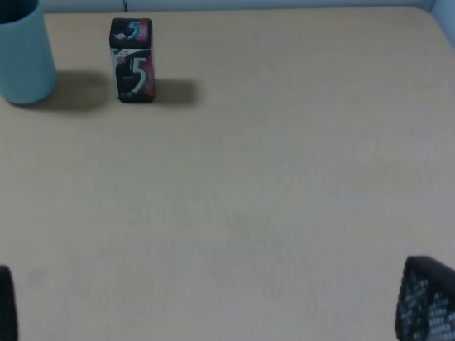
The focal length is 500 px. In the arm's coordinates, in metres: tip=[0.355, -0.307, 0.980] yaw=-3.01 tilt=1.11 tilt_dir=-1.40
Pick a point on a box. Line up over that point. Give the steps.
Box: at (131, 60)
Spot straight below the gripper: below the picture
Error right in the picture ≈ -0.076 m
Error up in the picture ≈ 0.361 m
Picture right, in the arm's axes = (cos(yaw), sin(yaw)) = (cos(-3.01), sin(-3.01)) = (-0.991, -0.131)
Picture up, in the arm's axes = (-sin(yaw), cos(yaw)) = (0.131, -0.991)
Move = error right × picture right + error up × picture up = -0.076 × (-0.991, -0.131) + 0.361 × (0.131, -0.991) = (0.123, -0.348) m
Goal = tip + move = (0.355, -0.307) + (0.123, -0.348) = (0.478, -0.655) m
Length of the move = √(0.123² + (-0.348)²) = 0.369 m
Already lined up (within 0.02 m)? 0.369 ≥ 0.02, so no
